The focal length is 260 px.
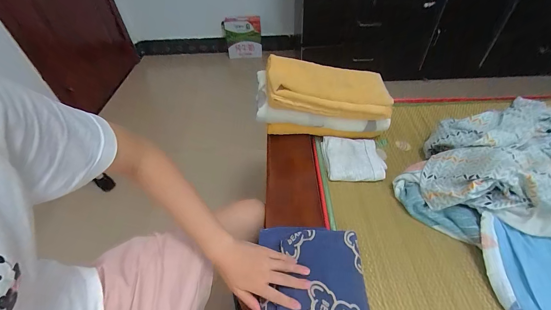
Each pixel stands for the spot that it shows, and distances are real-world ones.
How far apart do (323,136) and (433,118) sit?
0.454 metres

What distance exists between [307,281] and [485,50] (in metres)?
1.843

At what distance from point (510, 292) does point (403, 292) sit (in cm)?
17.4

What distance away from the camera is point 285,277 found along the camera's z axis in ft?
1.408

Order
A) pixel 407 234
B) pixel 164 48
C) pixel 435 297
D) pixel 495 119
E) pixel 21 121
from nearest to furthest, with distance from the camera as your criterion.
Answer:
pixel 21 121
pixel 435 297
pixel 407 234
pixel 495 119
pixel 164 48

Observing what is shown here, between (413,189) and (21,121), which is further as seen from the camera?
(413,189)

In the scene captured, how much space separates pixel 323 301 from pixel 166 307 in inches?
9.57

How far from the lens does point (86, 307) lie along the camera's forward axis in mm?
336

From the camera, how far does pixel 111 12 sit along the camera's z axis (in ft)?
5.413

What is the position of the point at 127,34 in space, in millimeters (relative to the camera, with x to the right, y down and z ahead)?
(-1017, -829, 1783)

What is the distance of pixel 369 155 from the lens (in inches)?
26.76

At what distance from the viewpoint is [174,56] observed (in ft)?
6.807

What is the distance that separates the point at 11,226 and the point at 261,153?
1.566 m

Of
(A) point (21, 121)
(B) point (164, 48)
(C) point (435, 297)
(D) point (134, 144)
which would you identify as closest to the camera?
(A) point (21, 121)

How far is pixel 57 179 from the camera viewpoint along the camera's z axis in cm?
26.4

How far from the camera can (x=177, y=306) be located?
399mm

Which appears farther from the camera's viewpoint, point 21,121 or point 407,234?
point 407,234

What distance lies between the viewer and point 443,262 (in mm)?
501

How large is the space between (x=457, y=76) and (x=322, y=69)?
1.520 metres

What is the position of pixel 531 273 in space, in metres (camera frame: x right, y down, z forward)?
(0.444, 0.206, 0.450)

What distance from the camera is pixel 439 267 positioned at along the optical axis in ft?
1.621

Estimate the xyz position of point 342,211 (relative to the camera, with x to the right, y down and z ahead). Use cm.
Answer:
(15.2, 12.8, 58.7)

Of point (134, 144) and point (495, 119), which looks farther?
point (495, 119)
